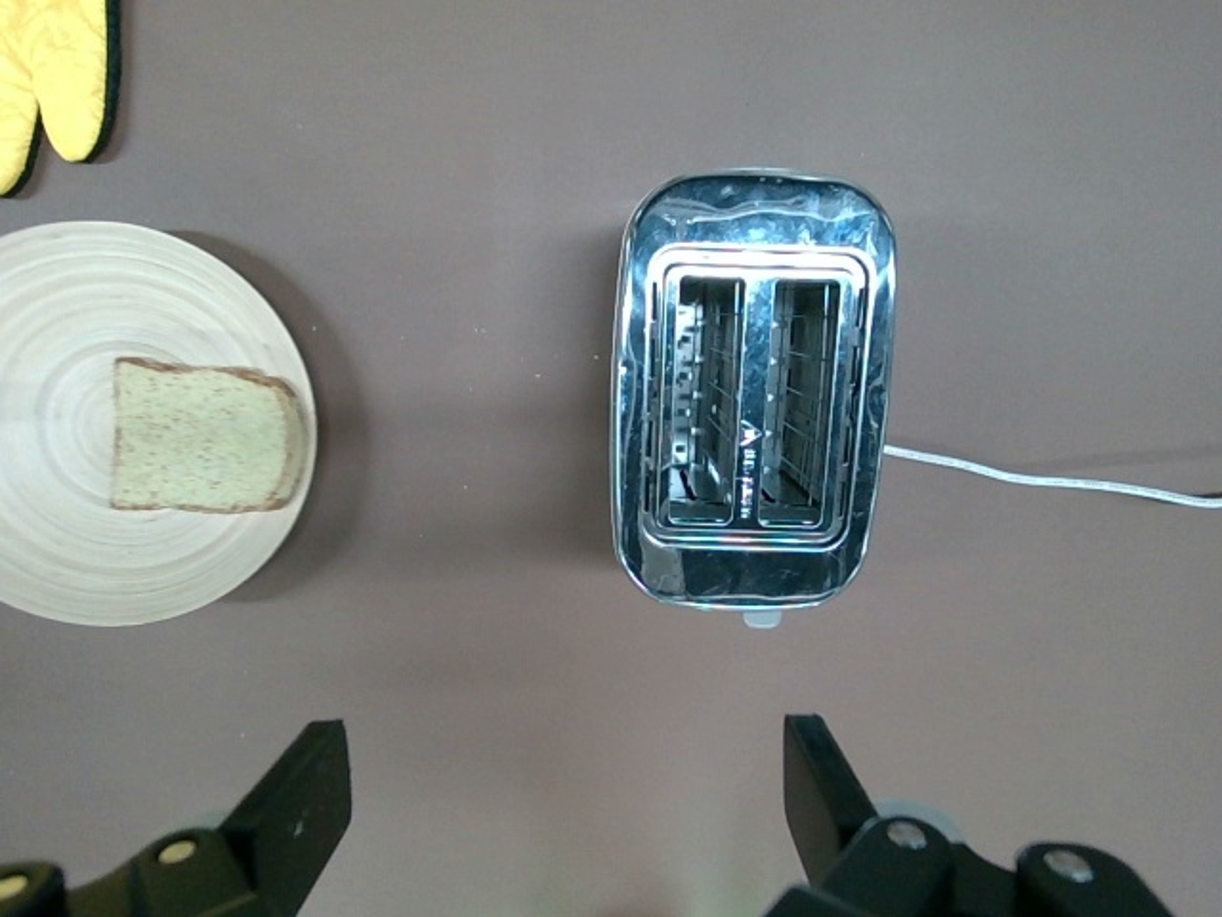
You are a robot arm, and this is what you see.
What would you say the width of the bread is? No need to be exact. Approximately 0.12 m.
